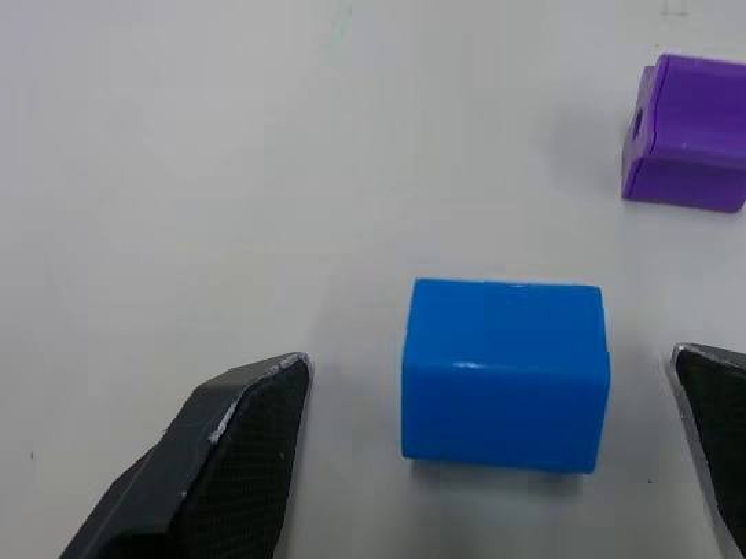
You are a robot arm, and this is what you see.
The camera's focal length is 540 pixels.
Q: Do you know how wide the blue block at (504, 374) is? No need to be exact.
A: 3 centimetres
Q: Next: the blue block at (504, 374) or the purple block at (706, 131), which is closer to the camera?
A: the blue block
